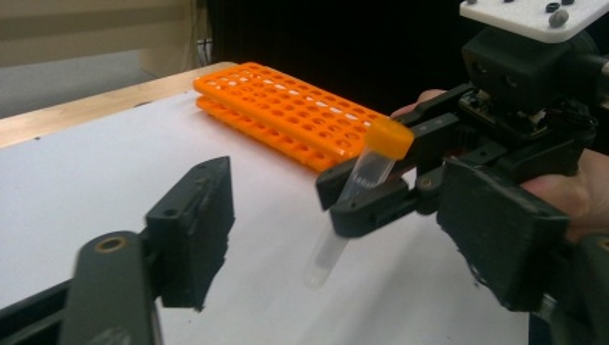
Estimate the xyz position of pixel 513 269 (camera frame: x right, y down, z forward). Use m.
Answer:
(0.047, 0.022, 0.069)

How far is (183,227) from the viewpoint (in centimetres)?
7.2

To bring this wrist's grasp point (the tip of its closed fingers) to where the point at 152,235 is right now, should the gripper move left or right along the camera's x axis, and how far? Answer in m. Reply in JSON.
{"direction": "left", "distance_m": 0.045}

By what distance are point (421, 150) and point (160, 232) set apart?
0.515ft

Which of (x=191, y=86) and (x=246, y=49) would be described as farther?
(x=246, y=49)

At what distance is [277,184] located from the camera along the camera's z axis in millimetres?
344

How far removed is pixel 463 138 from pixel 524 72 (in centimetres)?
4.9

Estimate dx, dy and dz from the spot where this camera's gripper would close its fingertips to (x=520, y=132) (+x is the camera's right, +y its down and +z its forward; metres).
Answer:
(0.095, -0.027, 0.036)

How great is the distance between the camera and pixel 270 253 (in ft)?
0.89

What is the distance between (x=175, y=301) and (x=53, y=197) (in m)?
0.28

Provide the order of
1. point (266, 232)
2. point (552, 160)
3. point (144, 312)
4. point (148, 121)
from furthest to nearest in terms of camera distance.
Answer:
point (148, 121) > point (266, 232) > point (552, 160) > point (144, 312)

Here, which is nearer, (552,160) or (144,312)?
(144,312)

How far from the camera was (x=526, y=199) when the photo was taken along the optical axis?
67 millimetres

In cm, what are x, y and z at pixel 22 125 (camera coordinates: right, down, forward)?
(-35.4, -5.9, 38.8)

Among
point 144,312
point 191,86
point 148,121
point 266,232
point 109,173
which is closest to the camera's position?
point 144,312

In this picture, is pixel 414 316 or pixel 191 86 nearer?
pixel 414 316

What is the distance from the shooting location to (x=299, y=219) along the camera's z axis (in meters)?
0.31

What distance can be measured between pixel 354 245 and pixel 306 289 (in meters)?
0.07

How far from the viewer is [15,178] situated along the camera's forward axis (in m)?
0.29

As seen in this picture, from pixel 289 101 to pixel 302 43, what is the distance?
974 millimetres

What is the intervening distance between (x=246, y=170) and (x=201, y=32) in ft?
5.42

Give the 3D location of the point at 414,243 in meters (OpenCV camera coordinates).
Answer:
(0.108, 0.070, 0.306)

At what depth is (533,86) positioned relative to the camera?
0.465ft

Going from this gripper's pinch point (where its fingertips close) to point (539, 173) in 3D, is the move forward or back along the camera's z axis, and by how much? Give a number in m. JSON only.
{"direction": "forward", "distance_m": 0.033}

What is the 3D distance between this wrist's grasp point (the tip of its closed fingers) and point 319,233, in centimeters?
19.2

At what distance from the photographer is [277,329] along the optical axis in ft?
0.72

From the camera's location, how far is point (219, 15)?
134.0cm
